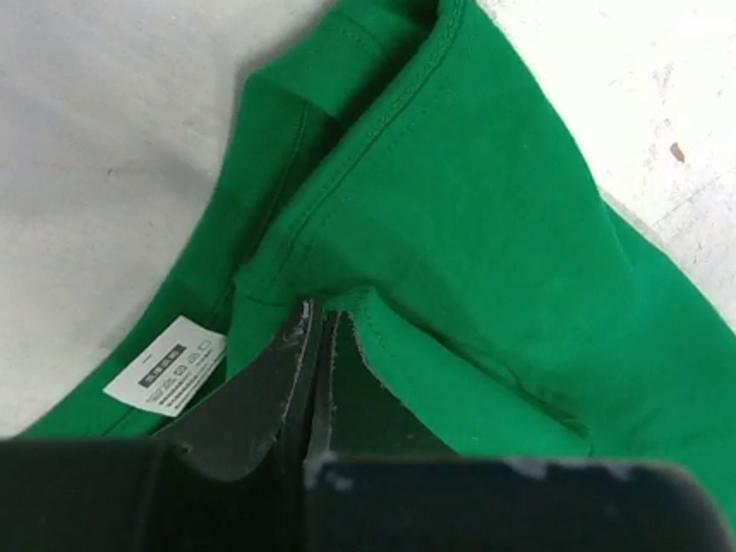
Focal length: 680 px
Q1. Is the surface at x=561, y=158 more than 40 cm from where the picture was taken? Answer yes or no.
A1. no

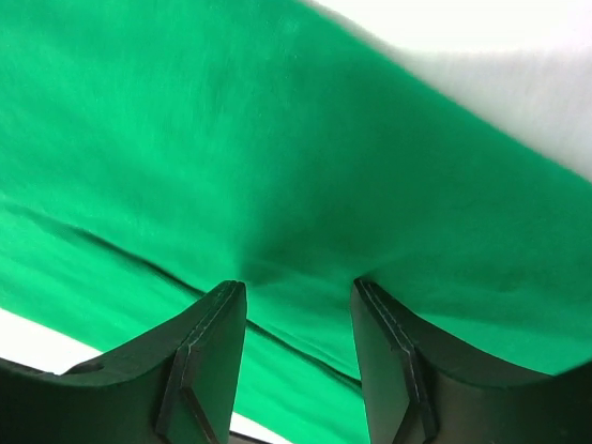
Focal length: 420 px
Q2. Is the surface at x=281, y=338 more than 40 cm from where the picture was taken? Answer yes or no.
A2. no

